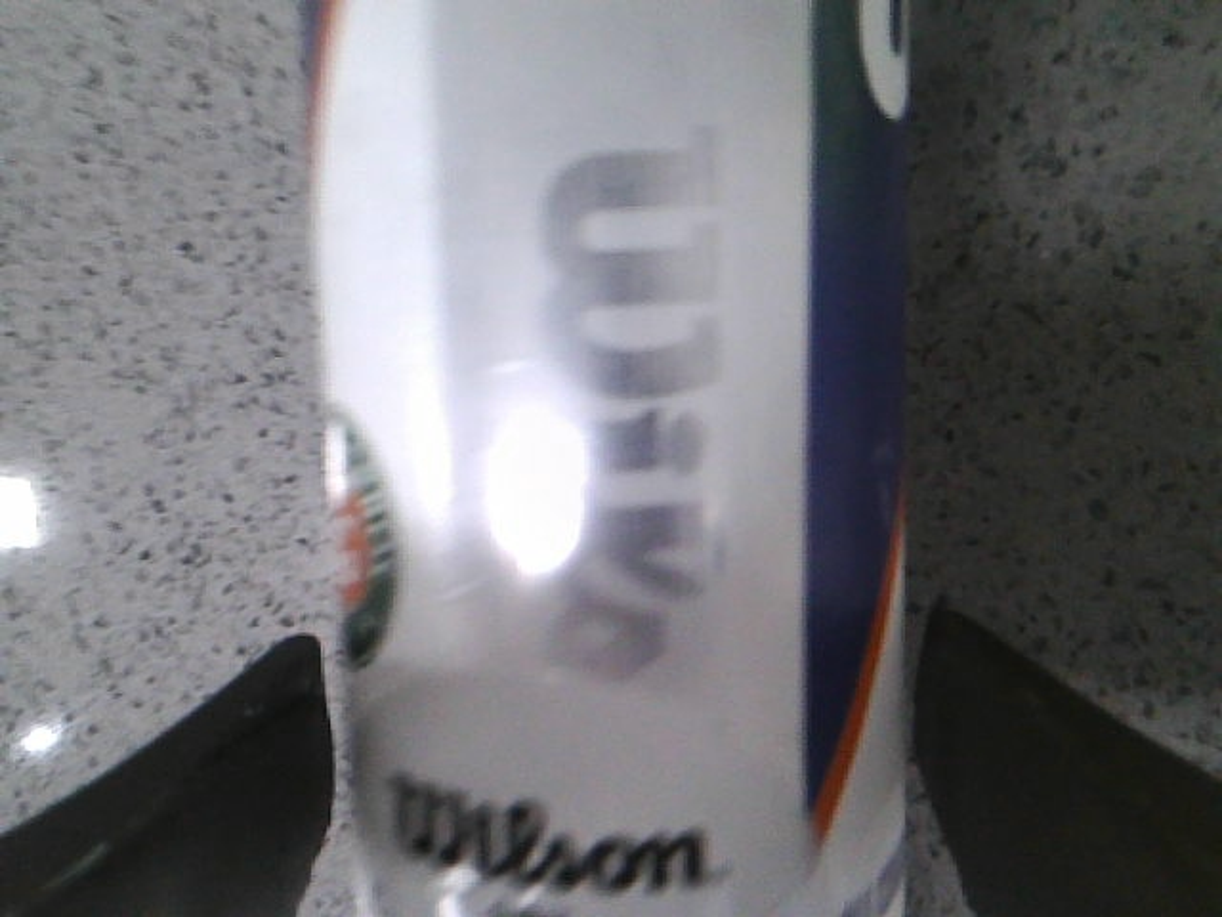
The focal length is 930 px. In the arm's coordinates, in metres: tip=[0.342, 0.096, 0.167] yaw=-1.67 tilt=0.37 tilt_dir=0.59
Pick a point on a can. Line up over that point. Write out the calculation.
Can: pixel (608, 220)
Spot straight below the gripper: (623, 693)
Error right in the picture ≈ 0.010 m
Error up in the picture ≈ 0.052 m
Picture right, in the arm's axes = (cos(yaw), sin(yaw)) = (cos(-1.67), sin(-1.67)) = (-0.099, -0.995)
Picture up, in the arm's axes = (-sin(yaw), cos(yaw)) = (0.995, -0.099)
Move = error right × picture right + error up × picture up = 0.010 × (-0.099, -0.995) + 0.052 × (0.995, -0.099) = (0.051, -0.015) m
Goal = tip + move = (0.342, 0.096) + (0.051, -0.015) = (0.393, 0.081) m
Distance to move = √(0.051² + (-0.015)²) = 0.053 m
Lined up before moving (within 0.02 m)? 0.053 ≥ 0.02, so no
